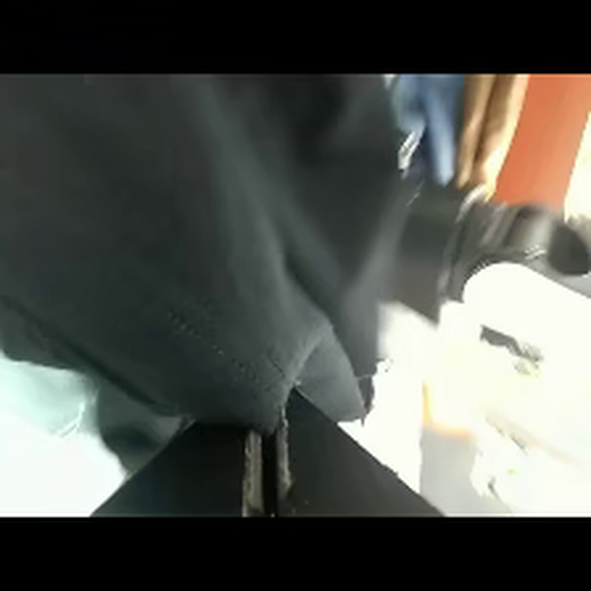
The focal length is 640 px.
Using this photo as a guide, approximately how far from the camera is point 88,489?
275 millimetres

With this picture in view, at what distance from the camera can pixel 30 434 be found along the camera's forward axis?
233 millimetres

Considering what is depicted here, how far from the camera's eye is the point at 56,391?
239mm

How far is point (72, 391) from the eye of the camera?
0.25 metres

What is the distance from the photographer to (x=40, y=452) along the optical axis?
0.791 ft

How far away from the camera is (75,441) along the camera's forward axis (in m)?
0.26

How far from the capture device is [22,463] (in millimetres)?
234

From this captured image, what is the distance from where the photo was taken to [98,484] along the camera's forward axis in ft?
0.92
